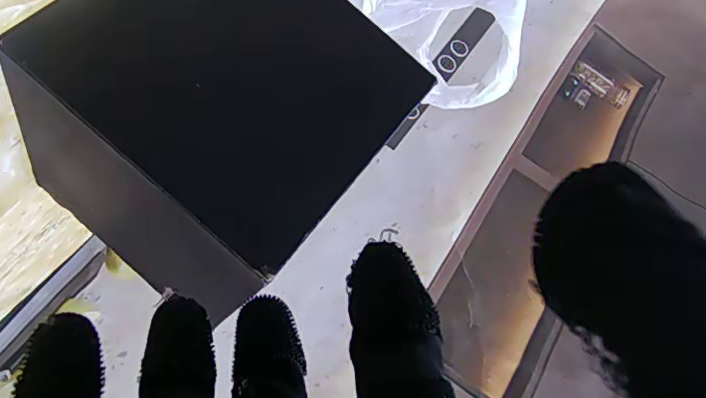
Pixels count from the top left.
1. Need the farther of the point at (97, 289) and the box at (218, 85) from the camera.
the point at (97, 289)
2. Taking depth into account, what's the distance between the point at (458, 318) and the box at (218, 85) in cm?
47.4 cm
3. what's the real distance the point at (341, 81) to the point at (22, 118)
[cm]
15.6 cm
